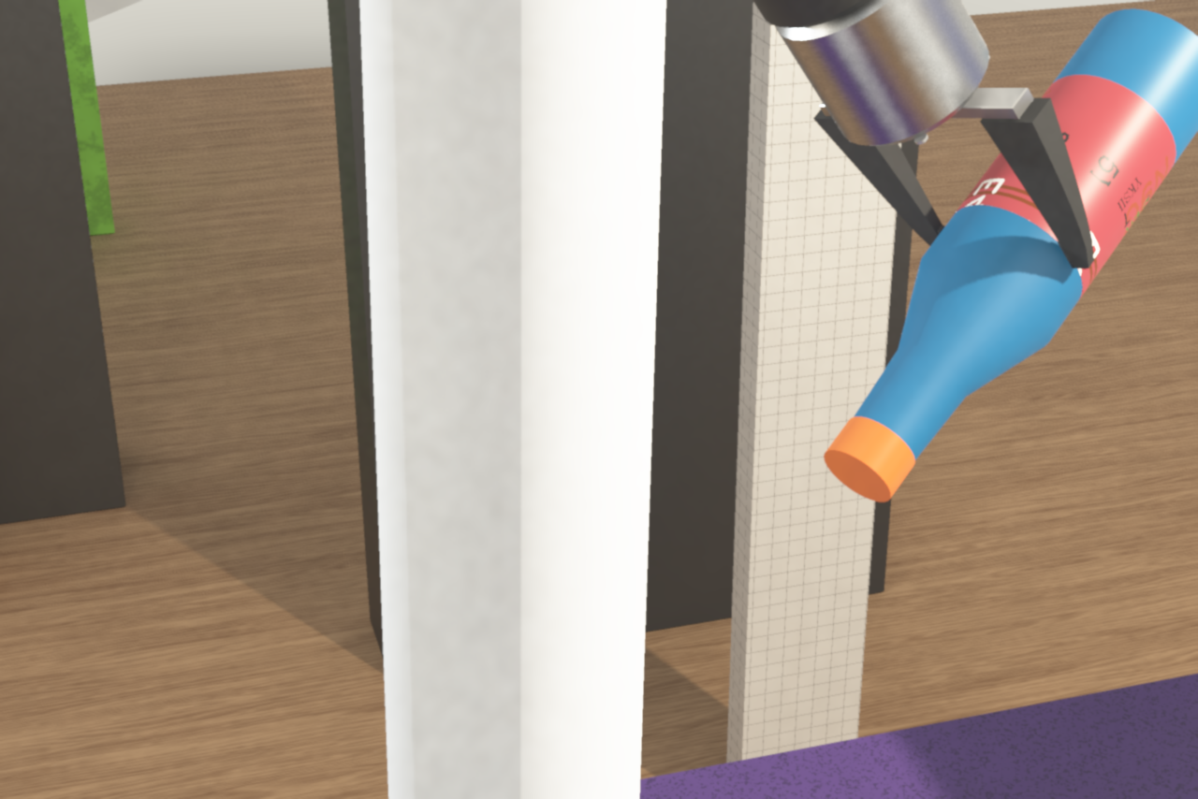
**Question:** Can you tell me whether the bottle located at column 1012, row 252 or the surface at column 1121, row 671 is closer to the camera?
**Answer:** Of the bottle located at column 1012, row 252 and the surface at column 1121, row 671, the shallower in depth is the bottle located at column 1012, row 252.

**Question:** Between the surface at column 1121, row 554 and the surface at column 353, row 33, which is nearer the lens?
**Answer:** For the surface at column 353, row 33 versus the surface at column 1121, row 554, closer to the camera is the surface at column 353, row 33.

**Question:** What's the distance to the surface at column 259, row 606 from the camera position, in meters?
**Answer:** The estimated depth of the surface at column 259, row 606 from the camera is 2.50 meters.

